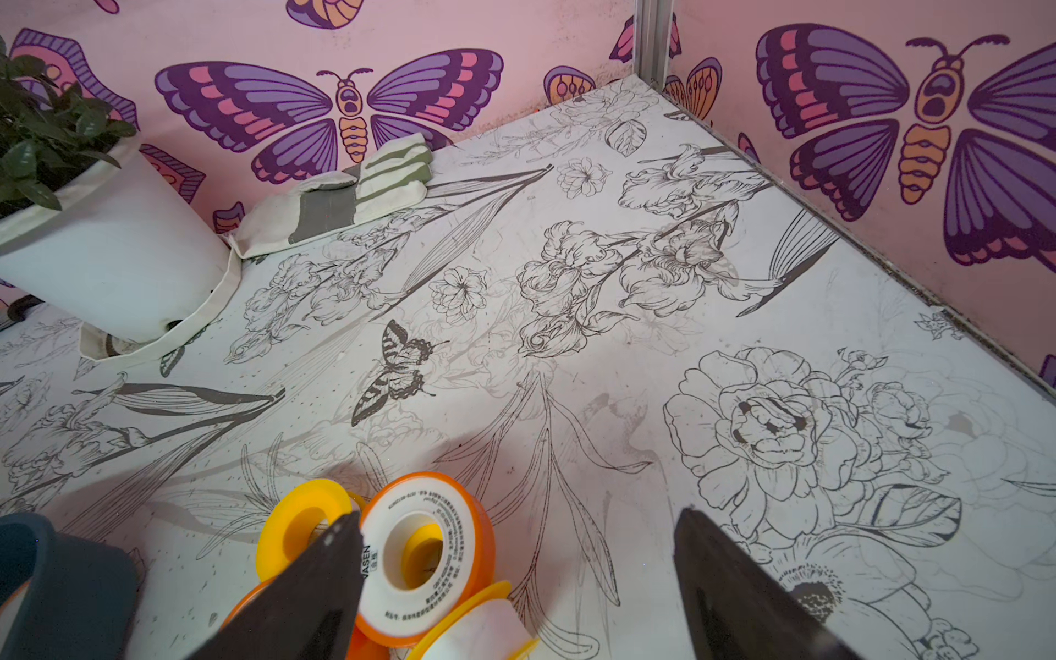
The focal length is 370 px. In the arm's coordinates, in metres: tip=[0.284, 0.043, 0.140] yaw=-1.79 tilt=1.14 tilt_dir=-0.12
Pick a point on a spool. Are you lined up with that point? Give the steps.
Spool: at (416, 573)
Where the gripper would land, going straight down: (573, 589)
Error right in the picture ~ -0.086 m
Error up in the picture ~ 0.006 m
Picture right, in the arm's axes = (cos(yaw), sin(yaw)) = (cos(-1.79), sin(-1.79)) = (-0.217, -0.976)
Picture up, in the arm's axes = (-sin(yaw), cos(yaw)) = (0.976, -0.217)
Move = error right * picture right + error up * picture up = -0.086 * (-0.217, -0.976) + 0.006 * (0.976, -0.217) = (0.025, 0.083) m
Target = tip + move = (0.284, 0.043) + (0.025, 0.083) = (0.309, 0.126) m
Length of the move = sqrt(0.025**2 + 0.083**2) = 0.087 m
Lined up (within 0.02 m)? 0.087 >= 0.02, so no
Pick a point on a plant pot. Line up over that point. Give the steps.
Plant pot: at (122, 257)
Where the gripper would land, going straight down: (573, 589)
Error right in the picture ~ -0.362 m
Error up in the picture ~ 0.219 m
Picture right, in the arm's axes = (cos(yaw), sin(yaw)) = (cos(-1.79), sin(-1.79)) = (-0.217, -0.976)
Picture up, in the arm's axes = (-sin(yaw), cos(yaw)) = (0.976, -0.217)
Move = error right * picture right + error up * picture up = -0.362 * (-0.217, -0.976) + 0.219 * (0.976, -0.217) = (0.292, 0.306) m
Target = tip + move = (0.284, 0.043) + (0.292, 0.306) = (0.576, 0.349) m
Length of the move = sqrt(0.292**2 + 0.306**2) = 0.423 m
Already lined up (within 0.02 m)? 0.423 >= 0.02, so no
